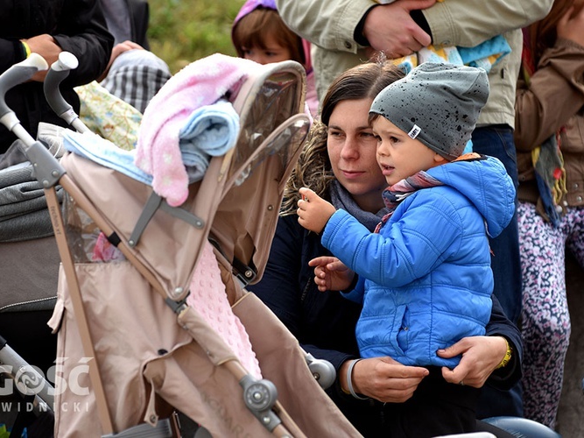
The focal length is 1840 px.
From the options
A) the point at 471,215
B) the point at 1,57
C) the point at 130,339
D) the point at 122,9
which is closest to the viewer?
the point at 130,339

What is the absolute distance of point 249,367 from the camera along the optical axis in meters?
4.63

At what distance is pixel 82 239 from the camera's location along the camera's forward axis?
4470 mm

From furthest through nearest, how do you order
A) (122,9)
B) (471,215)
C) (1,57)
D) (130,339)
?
(122,9)
(1,57)
(471,215)
(130,339)

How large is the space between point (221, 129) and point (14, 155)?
80.7 inches

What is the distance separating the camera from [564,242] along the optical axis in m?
7.49

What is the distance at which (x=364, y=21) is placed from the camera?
6458 mm

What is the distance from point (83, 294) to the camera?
14.5ft

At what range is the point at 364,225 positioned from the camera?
220 inches

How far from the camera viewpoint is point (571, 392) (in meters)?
8.20

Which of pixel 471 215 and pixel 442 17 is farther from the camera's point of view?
pixel 442 17

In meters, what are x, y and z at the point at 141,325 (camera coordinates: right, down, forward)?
(-0.35, 0.25, 4.31)

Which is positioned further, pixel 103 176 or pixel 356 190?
pixel 356 190

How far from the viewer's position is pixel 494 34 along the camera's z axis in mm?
6461

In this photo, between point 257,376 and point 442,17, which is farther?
point 442,17

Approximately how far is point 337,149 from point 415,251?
3.01 ft

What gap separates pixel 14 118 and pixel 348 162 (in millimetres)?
1506

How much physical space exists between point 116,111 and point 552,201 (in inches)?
74.4

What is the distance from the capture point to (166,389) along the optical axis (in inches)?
168

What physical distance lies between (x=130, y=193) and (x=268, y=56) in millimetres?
4757

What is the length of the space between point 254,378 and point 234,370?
50mm

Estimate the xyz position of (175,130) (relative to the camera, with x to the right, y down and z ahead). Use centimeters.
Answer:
(-26, -20, 408)

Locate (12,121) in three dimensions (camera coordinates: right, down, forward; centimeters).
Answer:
(-68, -24, 444)
